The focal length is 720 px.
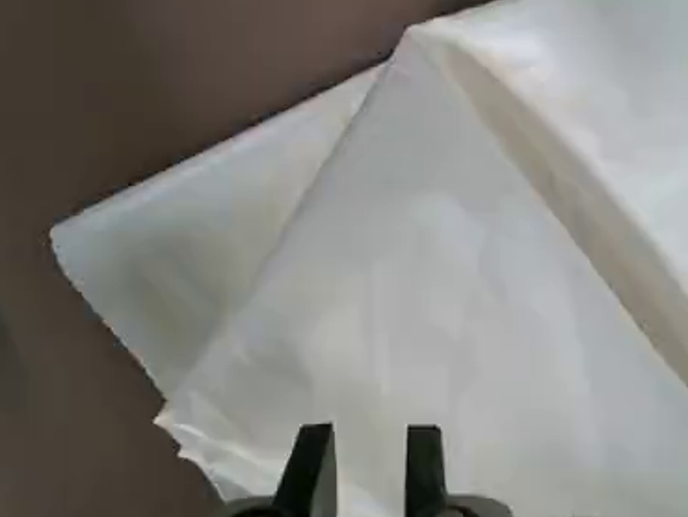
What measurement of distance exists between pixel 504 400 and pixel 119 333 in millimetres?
191

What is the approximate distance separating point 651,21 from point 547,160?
0.069 m

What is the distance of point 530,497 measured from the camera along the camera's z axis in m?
0.336

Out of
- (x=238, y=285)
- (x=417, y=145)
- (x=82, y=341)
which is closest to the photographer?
(x=417, y=145)

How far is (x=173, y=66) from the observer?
332 millimetres

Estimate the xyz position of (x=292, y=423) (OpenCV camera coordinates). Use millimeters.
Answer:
(-23, 76, 344)

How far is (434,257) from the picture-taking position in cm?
30.9

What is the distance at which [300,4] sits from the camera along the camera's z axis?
30.7cm

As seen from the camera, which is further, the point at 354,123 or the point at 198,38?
the point at 198,38

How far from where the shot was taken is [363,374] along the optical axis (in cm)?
33.3

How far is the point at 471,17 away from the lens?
279 mm

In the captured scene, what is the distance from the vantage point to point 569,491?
1.085ft

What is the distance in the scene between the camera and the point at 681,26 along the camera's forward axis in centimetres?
26.6

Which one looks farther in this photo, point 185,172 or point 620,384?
point 185,172

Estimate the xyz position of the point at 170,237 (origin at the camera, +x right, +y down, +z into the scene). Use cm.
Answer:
(-8.1, -1.1, 34.7)

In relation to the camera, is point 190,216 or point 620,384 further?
point 190,216

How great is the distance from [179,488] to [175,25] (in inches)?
9.71

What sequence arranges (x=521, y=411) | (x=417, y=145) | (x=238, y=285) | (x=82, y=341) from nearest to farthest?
1. (x=417, y=145)
2. (x=521, y=411)
3. (x=238, y=285)
4. (x=82, y=341)

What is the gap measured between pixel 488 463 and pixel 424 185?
13.5 cm

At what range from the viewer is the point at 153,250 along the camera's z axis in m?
0.351

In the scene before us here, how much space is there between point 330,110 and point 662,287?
163 mm

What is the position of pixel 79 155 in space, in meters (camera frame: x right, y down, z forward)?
(-0.128, -0.051, 0.360)

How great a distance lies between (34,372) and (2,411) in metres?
0.036
